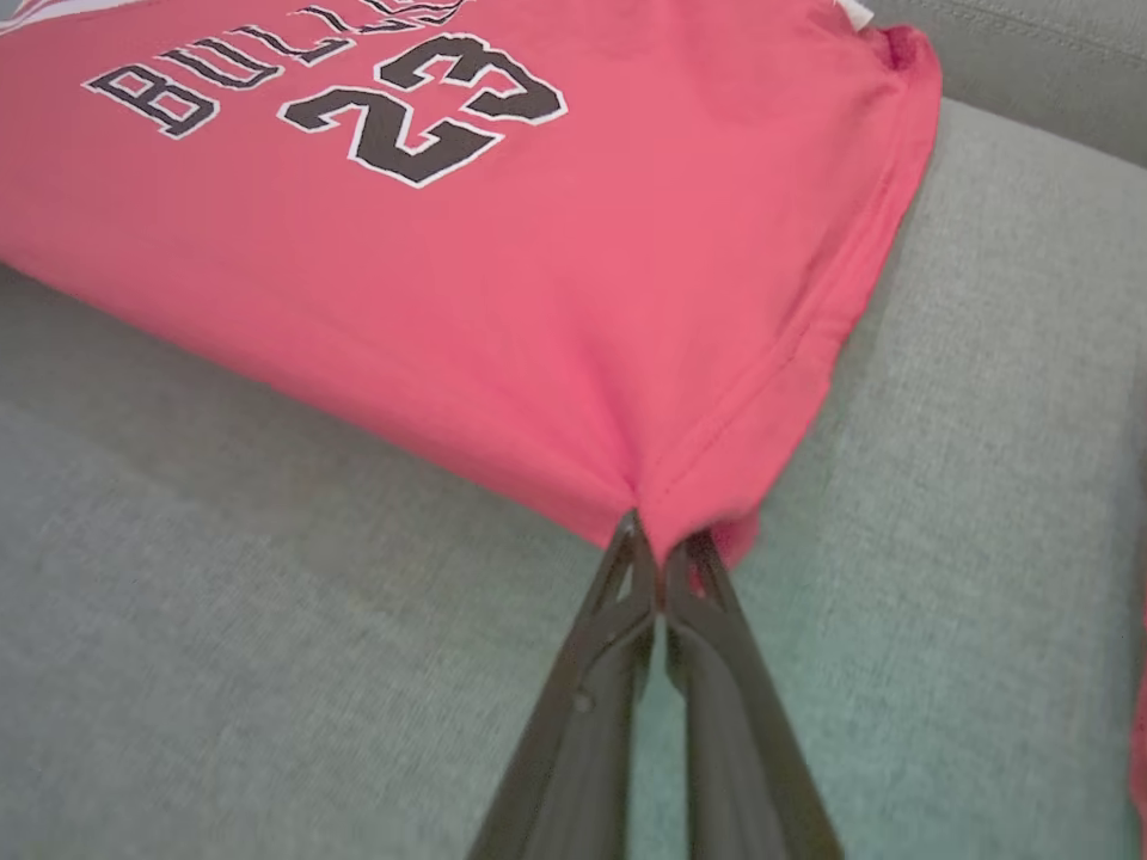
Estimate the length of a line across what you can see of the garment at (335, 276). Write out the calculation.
Physical size ≈ 26.2 cm
Edge pixels: (34, 276), (876, 276)
Size in the image = 876 - 34 = 842 px
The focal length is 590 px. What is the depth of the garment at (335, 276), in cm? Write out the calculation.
Depth = focal length * physical size / size in the image = 590 * 26.2 / 842 = 18.4 cm
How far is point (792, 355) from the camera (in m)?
0.162
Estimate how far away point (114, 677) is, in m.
0.158
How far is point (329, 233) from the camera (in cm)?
17.9
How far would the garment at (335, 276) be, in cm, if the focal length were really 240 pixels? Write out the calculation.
Depth = focal length * physical size / size in the image = 240 * 26.2 / 842 = 7.5 cm
